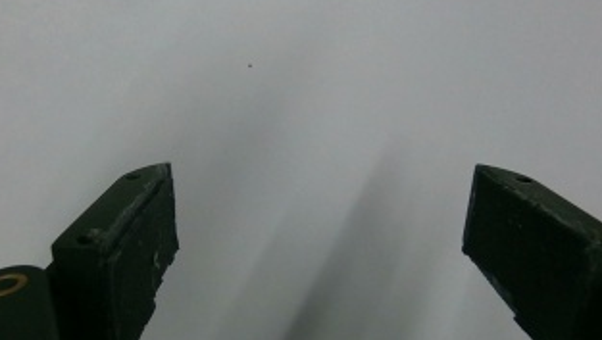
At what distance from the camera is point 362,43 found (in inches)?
6.98

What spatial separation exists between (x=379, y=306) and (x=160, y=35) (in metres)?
0.14

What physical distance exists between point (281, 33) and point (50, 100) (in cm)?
9.9

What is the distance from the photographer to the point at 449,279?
0.15 m

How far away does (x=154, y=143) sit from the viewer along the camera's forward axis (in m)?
0.16

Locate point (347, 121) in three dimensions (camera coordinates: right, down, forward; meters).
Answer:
(0.018, -0.019, 0.165)

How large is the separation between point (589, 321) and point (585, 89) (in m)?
0.14

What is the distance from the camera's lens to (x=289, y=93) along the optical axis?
0.552 ft

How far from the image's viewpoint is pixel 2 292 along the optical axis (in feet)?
0.20

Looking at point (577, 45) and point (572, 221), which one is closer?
point (572, 221)

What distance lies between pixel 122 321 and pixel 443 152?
0.427 feet

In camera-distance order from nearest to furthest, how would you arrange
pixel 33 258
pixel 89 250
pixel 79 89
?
pixel 89 250 < pixel 33 258 < pixel 79 89

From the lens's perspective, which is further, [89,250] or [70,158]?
[70,158]

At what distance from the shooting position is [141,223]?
76 millimetres

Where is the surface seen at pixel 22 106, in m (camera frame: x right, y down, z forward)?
(-0.112, -0.026, 0.162)

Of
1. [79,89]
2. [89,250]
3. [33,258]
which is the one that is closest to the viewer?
[89,250]

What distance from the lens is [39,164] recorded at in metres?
0.15

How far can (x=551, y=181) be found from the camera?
0.16 metres

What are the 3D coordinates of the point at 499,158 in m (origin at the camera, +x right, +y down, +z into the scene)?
(0.076, -0.005, 0.163)

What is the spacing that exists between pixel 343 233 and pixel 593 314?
0.289ft

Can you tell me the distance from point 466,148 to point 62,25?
0.18 metres

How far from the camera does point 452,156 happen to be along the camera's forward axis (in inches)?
6.37
